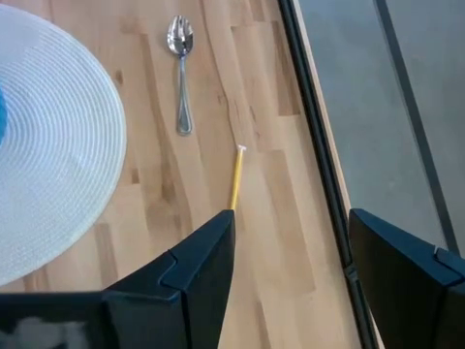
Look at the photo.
Q: Relative to the gripper, is the thin yellow stick on the left?
A: yes
Q: By how much should the gripper move forward to bring its tips level with the thin yellow stick? Use a full sentence.
A: The thin yellow stick lies ahead of the gripper tips, along the gripper axis, by 37.0 cm.
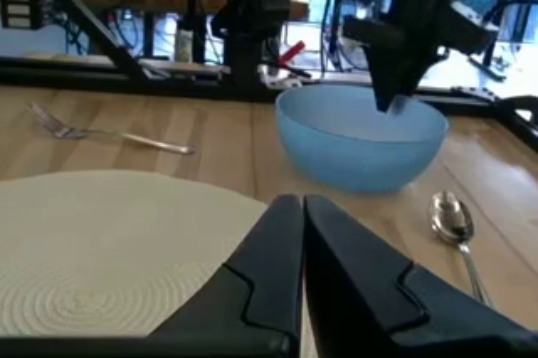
Q: Relative to the gripper, is the bowl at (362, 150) on the left?
A: no
Q: By how much should the gripper move forward to bring its tips level with the bowl? Use a full sentence.
A: The bowl lies ahead of the gripper tips, along the gripper axis, by 35.5 cm.
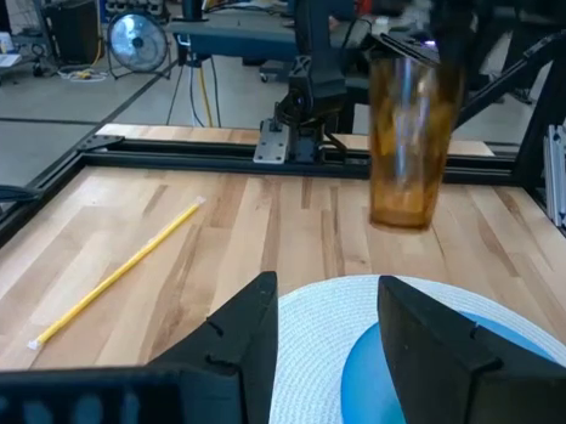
Q: Relative to the gripper, is the yellow straw at (57, 326) on the left?
A: yes
Q: By how much should the gripper move forward to bring its tips level with the yellow straw at (57, 326)? Use a full sentence.
A: The yellow straw at (57, 326) lies ahead of the gripper tips, along the gripper axis, by 22.1 cm.
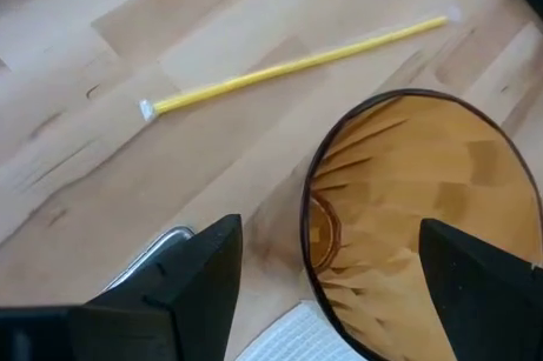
Q: Relative to the gripper, is the yellow straw on the left?
A: yes
Q: By how much should the gripper move forward to bring its tips level with the yellow straw? Use a full sentence.
A: The yellow straw lies ahead of the gripper tips, along the gripper axis, by 16.5 cm.
